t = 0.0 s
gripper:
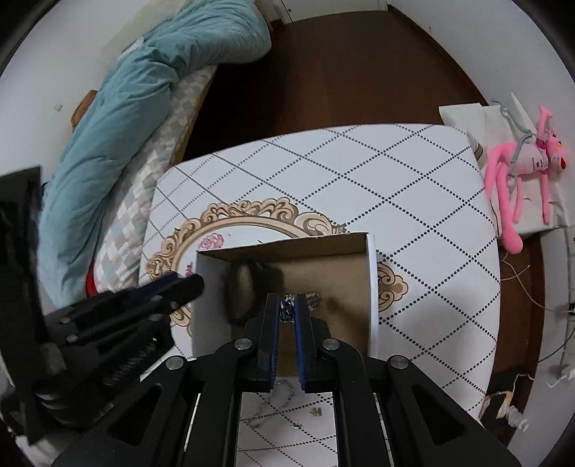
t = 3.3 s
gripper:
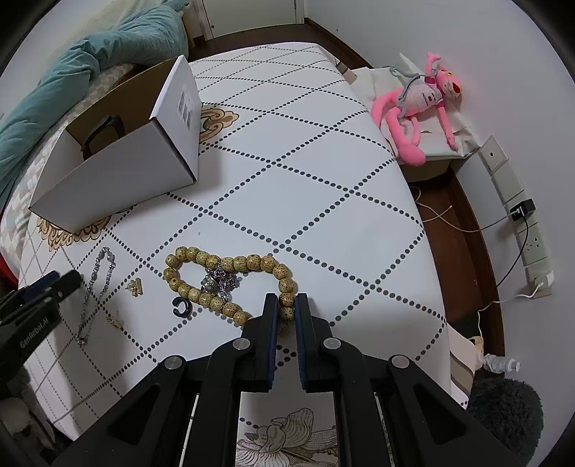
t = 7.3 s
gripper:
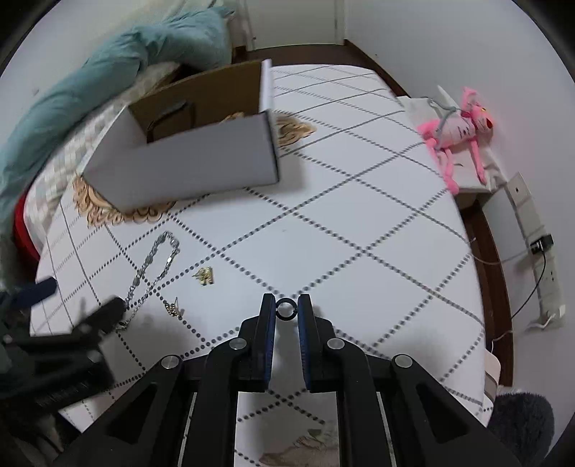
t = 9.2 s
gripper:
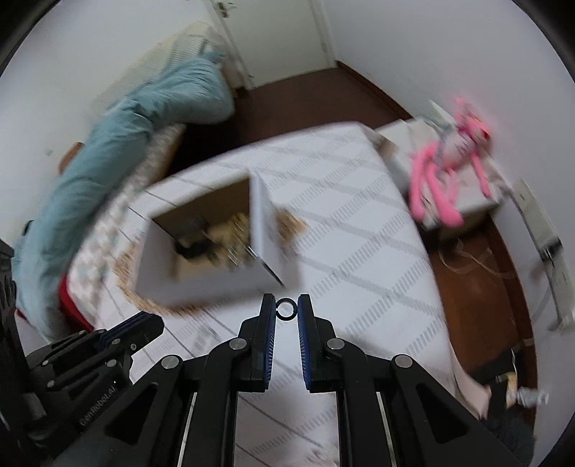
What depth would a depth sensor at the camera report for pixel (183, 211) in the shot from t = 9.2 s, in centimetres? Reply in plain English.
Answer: 28.9 centimetres or so.
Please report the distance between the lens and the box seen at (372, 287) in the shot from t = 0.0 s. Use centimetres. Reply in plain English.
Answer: Maybe 15.9 centimetres.
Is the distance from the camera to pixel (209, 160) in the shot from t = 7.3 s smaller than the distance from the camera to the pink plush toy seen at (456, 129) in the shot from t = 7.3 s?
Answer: yes
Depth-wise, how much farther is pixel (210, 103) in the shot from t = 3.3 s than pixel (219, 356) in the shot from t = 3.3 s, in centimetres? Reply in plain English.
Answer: 13.9 centimetres.
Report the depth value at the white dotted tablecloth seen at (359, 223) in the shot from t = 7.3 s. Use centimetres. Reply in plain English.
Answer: 16.2 centimetres from the camera.
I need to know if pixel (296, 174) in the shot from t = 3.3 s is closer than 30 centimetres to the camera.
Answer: yes
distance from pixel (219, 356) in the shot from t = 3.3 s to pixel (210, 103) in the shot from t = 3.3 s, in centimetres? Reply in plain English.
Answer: Approximately 25.0 centimetres.
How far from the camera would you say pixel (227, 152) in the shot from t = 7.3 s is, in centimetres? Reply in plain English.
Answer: I'd estimate 14.7 centimetres.
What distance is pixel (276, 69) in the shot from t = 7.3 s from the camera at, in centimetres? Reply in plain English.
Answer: Around 29.9 centimetres.
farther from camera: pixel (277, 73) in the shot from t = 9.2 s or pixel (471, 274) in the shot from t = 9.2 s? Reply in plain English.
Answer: Pixel (277, 73) in the shot from t = 9.2 s is further.
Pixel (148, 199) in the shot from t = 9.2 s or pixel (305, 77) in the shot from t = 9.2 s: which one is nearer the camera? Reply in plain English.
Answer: Pretty sure it's pixel (148, 199) in the shot from t = 9.2 s.
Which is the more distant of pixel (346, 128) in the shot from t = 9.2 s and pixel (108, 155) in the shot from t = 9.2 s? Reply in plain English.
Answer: Pixel (108, 155) in the shot from t = 9.2 s is deeper.
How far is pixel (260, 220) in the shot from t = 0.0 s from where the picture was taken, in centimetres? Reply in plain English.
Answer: It's roughly 29.2 centimetres from the lens.
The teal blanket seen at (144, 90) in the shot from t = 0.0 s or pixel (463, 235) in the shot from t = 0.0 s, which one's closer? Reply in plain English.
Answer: The nearer one is pixel (463, 235) in the shot from t = 0.0 s.
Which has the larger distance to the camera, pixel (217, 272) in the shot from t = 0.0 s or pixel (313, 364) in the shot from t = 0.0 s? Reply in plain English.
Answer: Pixel (217, 272) in the shot from t = 0.0 s sits farther back.
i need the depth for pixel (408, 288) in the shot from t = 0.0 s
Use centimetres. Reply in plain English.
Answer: 21.0 centimetres from the camera.
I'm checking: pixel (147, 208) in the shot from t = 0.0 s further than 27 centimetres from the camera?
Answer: yes
